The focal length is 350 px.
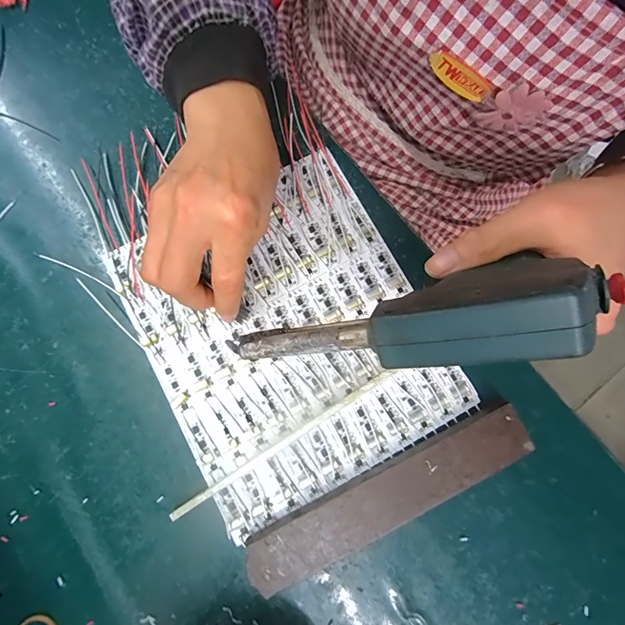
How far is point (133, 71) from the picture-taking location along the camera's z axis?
299mm

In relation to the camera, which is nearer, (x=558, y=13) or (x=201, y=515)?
(x=558, y=13)

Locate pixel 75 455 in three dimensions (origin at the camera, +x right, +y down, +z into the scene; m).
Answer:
(-0.165, 0.099, 0.244)

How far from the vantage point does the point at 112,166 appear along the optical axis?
0.284m

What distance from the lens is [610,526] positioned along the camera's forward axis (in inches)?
9.76

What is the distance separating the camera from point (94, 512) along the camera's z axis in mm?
236

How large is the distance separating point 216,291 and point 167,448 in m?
0.119

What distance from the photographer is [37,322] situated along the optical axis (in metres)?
0.261

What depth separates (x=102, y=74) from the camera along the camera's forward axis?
300mm

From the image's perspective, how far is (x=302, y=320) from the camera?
0.264m

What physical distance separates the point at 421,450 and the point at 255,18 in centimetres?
31.0

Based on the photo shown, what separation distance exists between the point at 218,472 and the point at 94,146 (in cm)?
27.3

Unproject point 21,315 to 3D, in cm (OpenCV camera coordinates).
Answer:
(-21.6, 0.2, 26.2)

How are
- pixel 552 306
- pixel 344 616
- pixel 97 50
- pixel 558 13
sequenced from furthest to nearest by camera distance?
1. pixel 97 50
2. pixel 344 616
3. pixel 558 13
4. pixel 552 306

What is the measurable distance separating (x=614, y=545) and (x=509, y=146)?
29.2 centimetres

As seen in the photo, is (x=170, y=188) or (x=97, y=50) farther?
(x=97, y=50)

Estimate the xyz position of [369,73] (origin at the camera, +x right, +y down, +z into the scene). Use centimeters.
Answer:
(4.5, -18.8, 27.8)

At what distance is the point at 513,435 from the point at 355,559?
0.133 meters

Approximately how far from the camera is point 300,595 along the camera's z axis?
0.234 m

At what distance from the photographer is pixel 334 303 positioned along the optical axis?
10.50 inches

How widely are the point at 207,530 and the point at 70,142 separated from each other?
31.7 centimetres

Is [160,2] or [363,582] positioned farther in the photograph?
[363,582]

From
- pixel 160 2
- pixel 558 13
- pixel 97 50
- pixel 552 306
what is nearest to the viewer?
pixel 552 306
